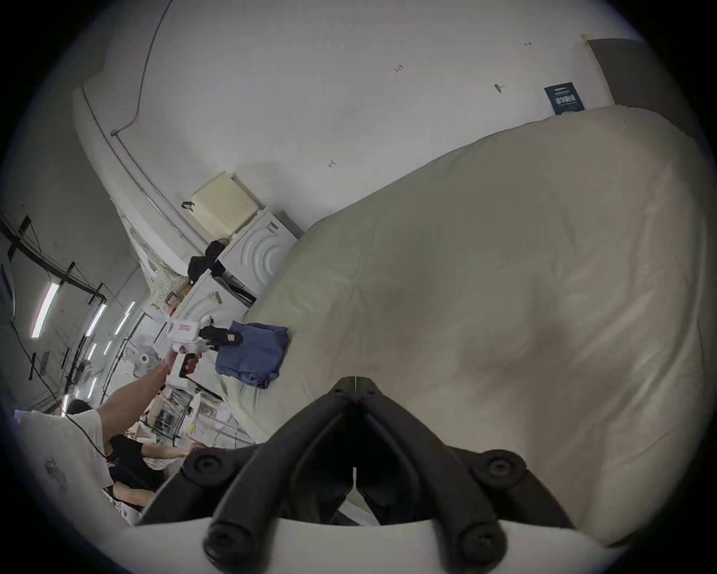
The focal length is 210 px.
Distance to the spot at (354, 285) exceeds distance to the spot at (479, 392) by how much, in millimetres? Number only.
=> 301
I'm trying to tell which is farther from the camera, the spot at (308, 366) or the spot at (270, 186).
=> spot at (270, 186)
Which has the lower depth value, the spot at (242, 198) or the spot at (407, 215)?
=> spot at (407, 215)
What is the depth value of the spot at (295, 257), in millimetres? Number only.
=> 1112
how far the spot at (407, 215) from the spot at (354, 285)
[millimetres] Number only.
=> 254
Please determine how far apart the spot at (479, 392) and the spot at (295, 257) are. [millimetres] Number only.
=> 1077
